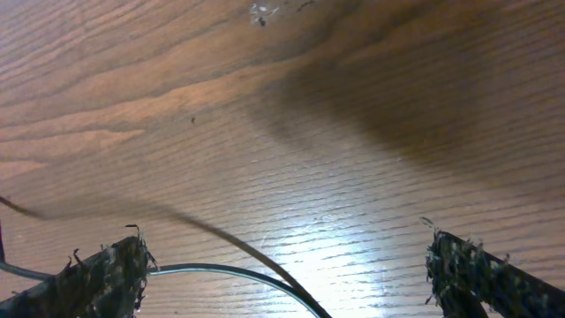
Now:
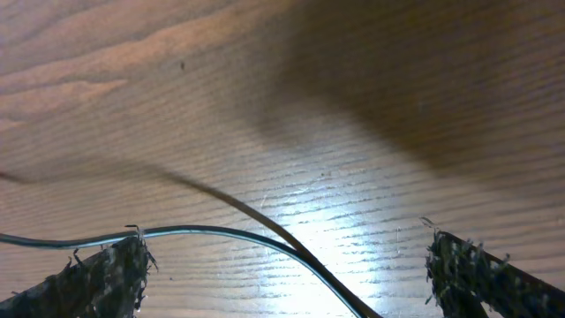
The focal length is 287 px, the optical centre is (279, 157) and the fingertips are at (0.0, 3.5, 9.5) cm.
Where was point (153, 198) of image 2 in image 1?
[162, 236]
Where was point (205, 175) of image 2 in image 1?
[210, 216]
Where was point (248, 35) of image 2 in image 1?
[250, 96]
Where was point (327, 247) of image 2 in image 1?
[321, 285]
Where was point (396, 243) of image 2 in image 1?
[382, 282]
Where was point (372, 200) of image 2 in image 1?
[359, 242]
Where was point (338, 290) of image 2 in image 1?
out of view
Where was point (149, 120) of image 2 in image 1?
[162, 166]
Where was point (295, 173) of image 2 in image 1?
[291, 217]
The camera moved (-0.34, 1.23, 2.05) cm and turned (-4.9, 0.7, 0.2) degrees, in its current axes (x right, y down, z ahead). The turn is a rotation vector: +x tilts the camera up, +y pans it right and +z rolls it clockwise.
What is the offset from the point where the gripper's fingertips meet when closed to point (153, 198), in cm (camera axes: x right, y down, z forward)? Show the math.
Same point in image 1: (162, 236)
Lens distortion: small
Without the rotation = (162, 236) rotated by (4.9, -0.7, -0.2) degrees = (160, 211)
Parallax in y = 211 − 198 = 13 px
Pixels from centre = 211 − 157 = 54 px
Depth = (focal length × move down − pixels from centre × move ahead) / parallax = (287 × 1.23 − 54 × 2.05) / 13 = (353.01 − 110.7) / 13 = 242.31 / 13 = 18.6 cm
Right of the camera = (x − centre x) × depth / focal length = (153 − 279) × 18.6 / 287 = -8.2 cm
Down from the camera = (y − centre y) × depth / focal length = (198 − 157) × 18.6 / 287 = 2.7 cm
From the fingertips = (right, down, depth) − fingertips = (-8.2, 2.7, 18.6) − (0.0, 3.5, 9.5) = (-8.2, -0.8, 9.1) cm
If I closed now, would that point be between the fingertips? no
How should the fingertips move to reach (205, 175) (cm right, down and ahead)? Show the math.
Same point in image 1: (210, 216)
Lens distortion: small
Without the rotation = (210, 216) rotated by (4.9, -0.7, -0.2) degrees = (207, 191)
Parallax in y = 191 − 175 = 16 px
Pixels from centre = 191 − 157 = 34 px
Depth = (focal length × move down − pixels from centre × move ahead) / parallax = (287 × 1.23 − 34 × 2.05) / 16 = (353.01 − 69.7) / 16 = 283.31 / 16 = 17.7 cm
Right of the camera = (x − centre x) × depth / focal length = (205 − 279) × 17.7 / 287 = -4.6 cm
Down from the camera = (y − centre y) × depth / focal length = (175 − 157) × 17.7 / 287 = 1.1 cm
From the fingertips = (right, down, depth) − fingertips = (-4.6, 1.1, 17.7) − (0.0, 3.5, 9.5) = (-4.6, -2.4, 8.2) cm
If I closed now, would that point be between the fingertips? no
